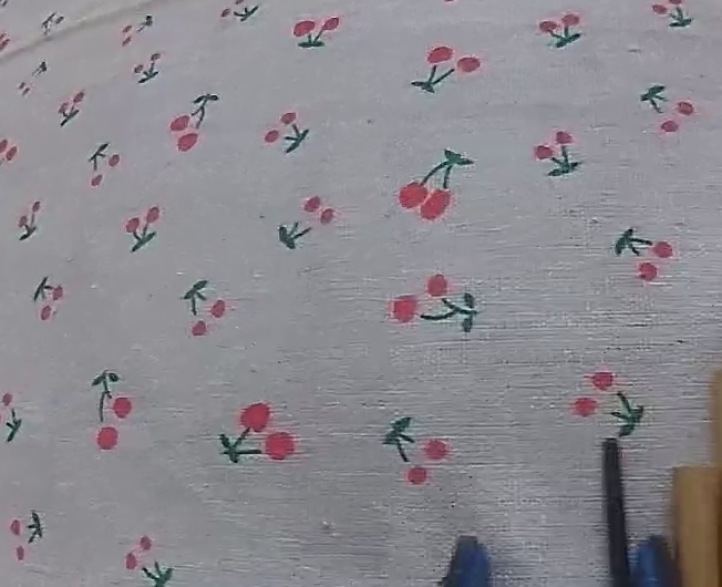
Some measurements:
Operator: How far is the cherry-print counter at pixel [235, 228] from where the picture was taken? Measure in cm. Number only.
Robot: 16.3
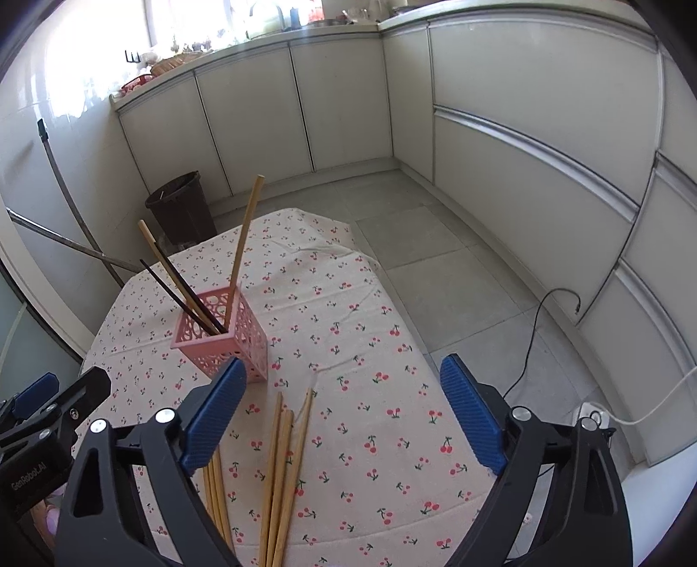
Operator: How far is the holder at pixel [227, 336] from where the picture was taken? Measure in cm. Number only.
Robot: 22.8
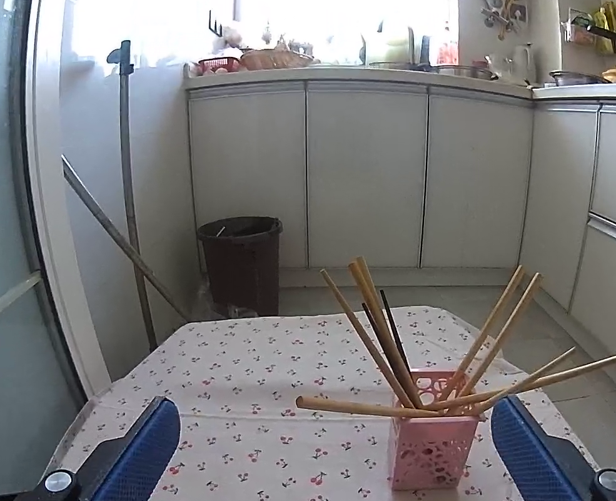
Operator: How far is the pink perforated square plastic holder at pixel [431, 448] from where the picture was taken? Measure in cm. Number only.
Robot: 28.9
